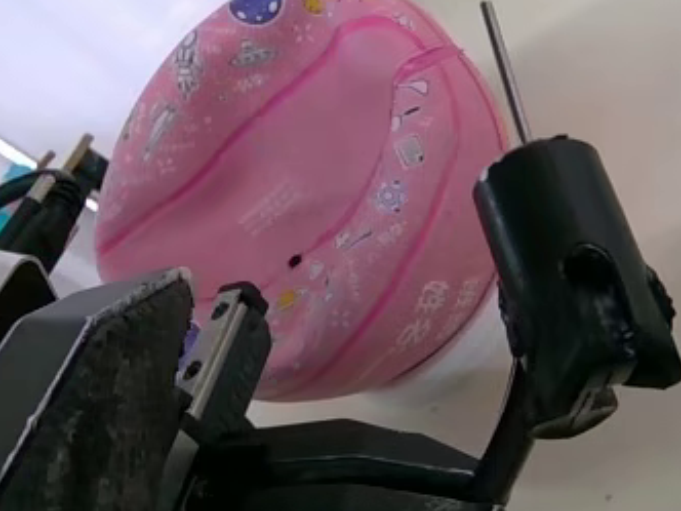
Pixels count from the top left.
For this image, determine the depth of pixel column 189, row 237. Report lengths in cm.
33.7 centimetres
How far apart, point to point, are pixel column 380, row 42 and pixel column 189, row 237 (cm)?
11.4 centimetres
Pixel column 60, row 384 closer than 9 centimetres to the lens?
yes
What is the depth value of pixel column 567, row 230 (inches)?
4.8 inches
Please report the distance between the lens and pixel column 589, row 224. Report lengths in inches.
4.8 inches
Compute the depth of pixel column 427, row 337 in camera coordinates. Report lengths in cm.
29.5 centimetres
